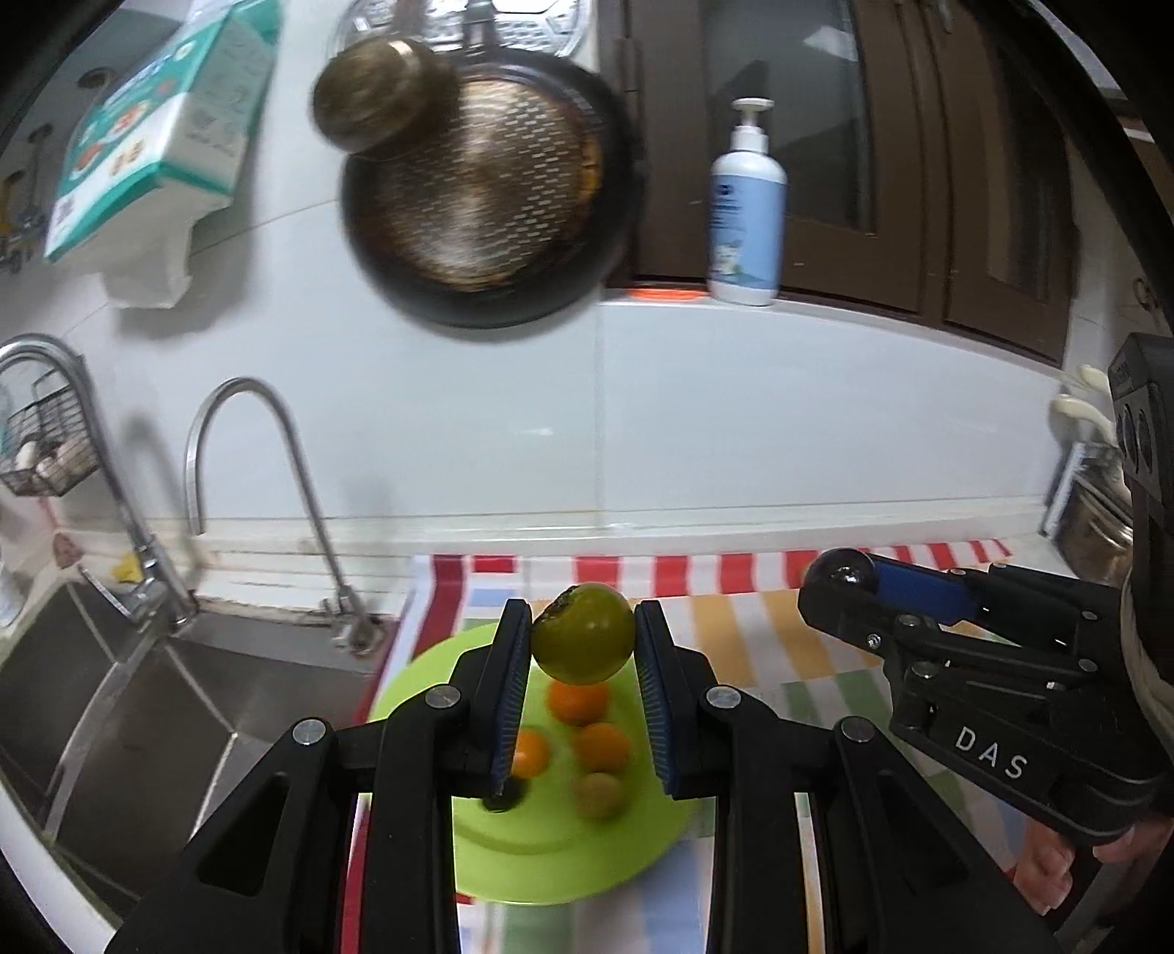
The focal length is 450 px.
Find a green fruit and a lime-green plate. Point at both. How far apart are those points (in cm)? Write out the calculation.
Green fruit: pixel (585, 637), depth ≈ 11.2 cm
Lime-green plate: pixel (536, 853), depth ≈ 19.7 cm
Offset in the image plane ≈ 16.8 cm
Depth offset = 19.7 − 11.2 = 8.5 cm
Distance = √(offset in the image plane² + depth offset²) = √(16.8² + 8.5²) = 18.8 cm
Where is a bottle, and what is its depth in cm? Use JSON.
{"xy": [748, 200], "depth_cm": 28.3}
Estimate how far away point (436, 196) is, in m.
0.24
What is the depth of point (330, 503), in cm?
40.7
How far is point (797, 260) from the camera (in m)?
0.36
